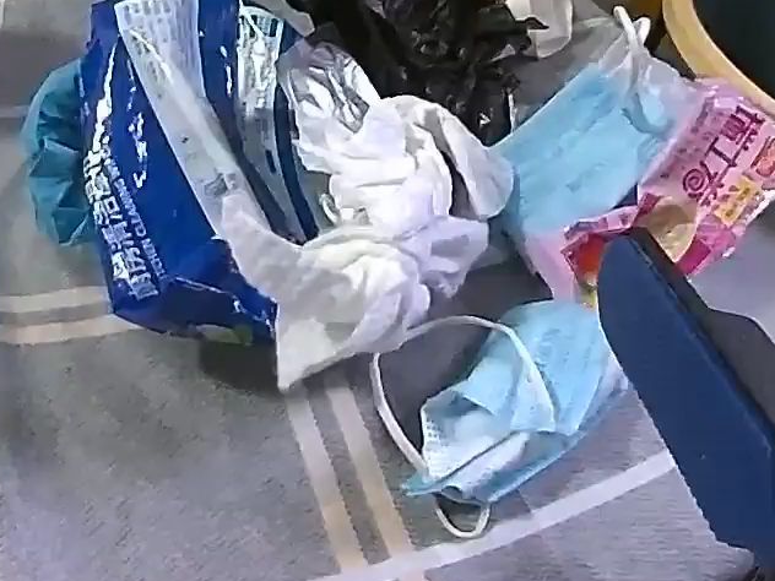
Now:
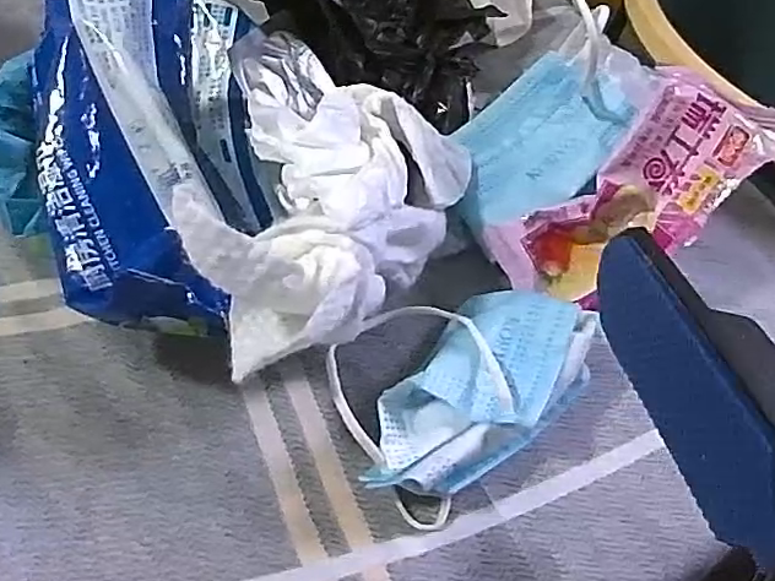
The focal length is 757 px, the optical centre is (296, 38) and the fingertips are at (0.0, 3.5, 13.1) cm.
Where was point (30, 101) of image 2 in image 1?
[76, 110]
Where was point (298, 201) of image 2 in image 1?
[344, 212]
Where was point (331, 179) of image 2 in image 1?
[377, 190]
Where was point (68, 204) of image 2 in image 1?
[114, 213]
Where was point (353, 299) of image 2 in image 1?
[398, 308]
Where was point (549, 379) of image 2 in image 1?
[589, 389]
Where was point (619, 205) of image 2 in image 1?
[658, 216]
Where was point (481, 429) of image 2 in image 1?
[521, 438]
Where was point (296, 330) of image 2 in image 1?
[341, 339]
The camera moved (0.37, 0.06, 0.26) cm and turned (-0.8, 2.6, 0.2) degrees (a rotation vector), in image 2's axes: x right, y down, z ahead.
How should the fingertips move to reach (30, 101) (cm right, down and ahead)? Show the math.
Same point in image 1: (76, 110)
Lens distortion: small
With the camera's turn undone = (76, 110) rotated by (0.8, -2.6, -0.2) degrees = (39, 101)
Shift in x = 39 − 30 = 9 px, too small to triangulate
Estimated depth ≈ 26.7 cm
Right of the camera ≈ -9.8 cm
Down from the camera ≈ 2.3 cm
From the fingertips = (right, down, depth) − fingertips = (-9.8, 2.3, 26.7) − (0.0, 3.5, 13.1) = (-9.8, -1.2, 13.6) cm
If I closed now, would that point be between the fingertips? no
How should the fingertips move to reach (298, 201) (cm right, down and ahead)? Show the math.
Same point in image 1: (344, 212)
Lens distortion: small
With the camera's turn undone = (344, 212) rotated by (0.8, -2.6, -0.2) degrees = (310, 200)
Shift in x = 310 − 298 = 12 px
Pixels from centre = 310 − 296 = 14 px
Depth = (focal length × move right − pixels from centre × move ahead) ÷ shift = (757 × 0.37 − 14 × 0.26) ÷ 12 = (280.09 − 3.64) ÷ 12 = 276.45 ÷ 12 = 23.0 cm
Right of the camera ≈ 0.1 cm
Down from the camera ≈ 5.1 cm
From the fingertips = (right, down, depth) − fingertips = (0.1, 5.1, 23.0) − (0.0, 3.5, 13.1) = (0.1, 1.6, 9.9) cm
If I closed now, would that point be between the fingertips? no
